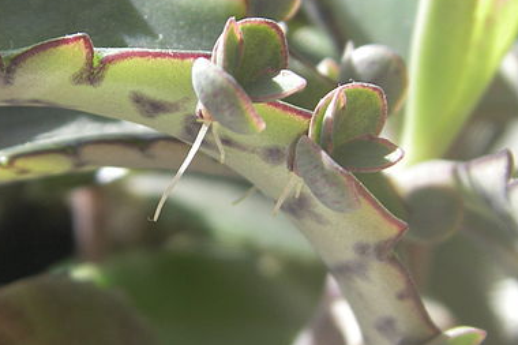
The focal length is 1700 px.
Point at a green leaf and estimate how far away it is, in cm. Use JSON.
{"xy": [164, 112], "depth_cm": 13.5}
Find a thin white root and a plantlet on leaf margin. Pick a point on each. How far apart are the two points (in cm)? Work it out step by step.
Thin white root: pixel (181, 169), depth ≈ 13.7 cm
Plantlet on leaf margin: pixel (237, 83), depth ≈ 12.9 cm
Gap in the image plane ≈ 0.8 cm
Depth gap = 13.7 − 12.9 = 0.8 cm
Straight-line distance = √(gap in the image plane² + depth gap²) = √(0.8² + 0.8²) = 1.1 cm
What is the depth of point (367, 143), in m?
0.135
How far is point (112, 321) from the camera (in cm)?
18.1
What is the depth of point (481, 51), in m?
0.162
